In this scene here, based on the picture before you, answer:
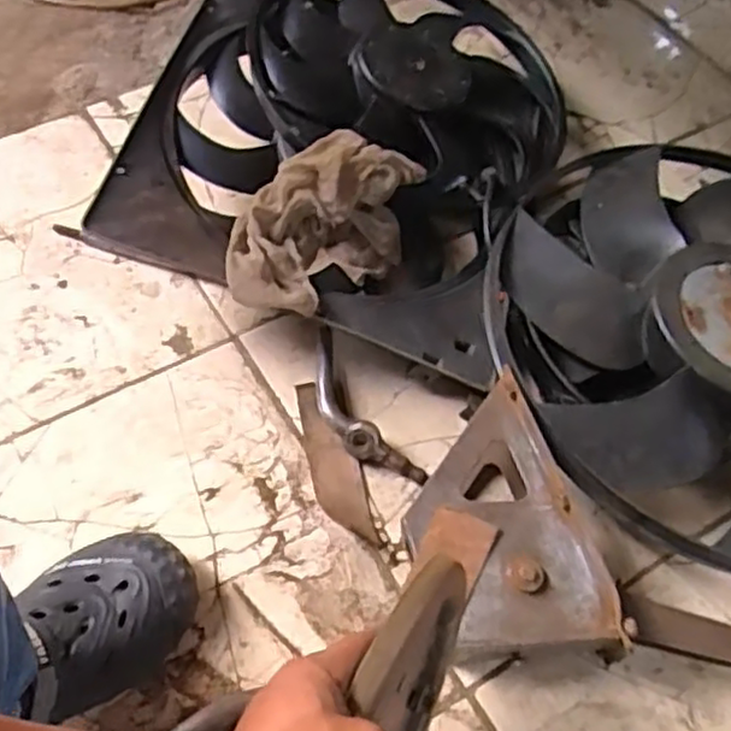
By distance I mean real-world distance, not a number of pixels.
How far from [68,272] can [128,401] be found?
171 millimetres

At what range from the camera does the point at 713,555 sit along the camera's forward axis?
66.8 centimetres

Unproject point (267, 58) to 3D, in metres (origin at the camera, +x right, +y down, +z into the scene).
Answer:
(-0.102, -0.320, 0.814)

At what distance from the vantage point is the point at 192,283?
83.2cm

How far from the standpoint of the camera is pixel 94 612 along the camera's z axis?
1.944 feet

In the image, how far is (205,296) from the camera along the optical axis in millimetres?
824

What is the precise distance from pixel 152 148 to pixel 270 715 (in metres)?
0.58

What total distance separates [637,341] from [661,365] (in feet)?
0.10

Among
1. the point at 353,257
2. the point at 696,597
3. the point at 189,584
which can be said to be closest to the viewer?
the point at 189,584

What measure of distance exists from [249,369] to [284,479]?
0.12 m

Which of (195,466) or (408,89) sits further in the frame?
(408,89)

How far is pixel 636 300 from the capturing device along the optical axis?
2.440 ft

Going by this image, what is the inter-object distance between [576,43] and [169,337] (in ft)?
2.15

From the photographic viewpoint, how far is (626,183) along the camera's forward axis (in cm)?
82.0

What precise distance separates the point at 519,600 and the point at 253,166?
49.4cm

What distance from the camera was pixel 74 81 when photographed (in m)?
0.93

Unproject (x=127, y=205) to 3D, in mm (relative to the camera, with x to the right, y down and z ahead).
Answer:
(-224, -150, 720)

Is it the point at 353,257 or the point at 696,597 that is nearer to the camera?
the point at 696,597

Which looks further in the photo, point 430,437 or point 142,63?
point 142,63

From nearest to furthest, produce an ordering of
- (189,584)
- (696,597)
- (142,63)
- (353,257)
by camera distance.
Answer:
1. (189,584)
2. (696,597)
3. (353,257)
4. (142,63)

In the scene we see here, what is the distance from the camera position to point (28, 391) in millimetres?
742

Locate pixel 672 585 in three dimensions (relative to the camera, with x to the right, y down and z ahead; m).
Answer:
(0.267, 0.194, 0.725)

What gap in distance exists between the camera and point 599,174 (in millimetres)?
834
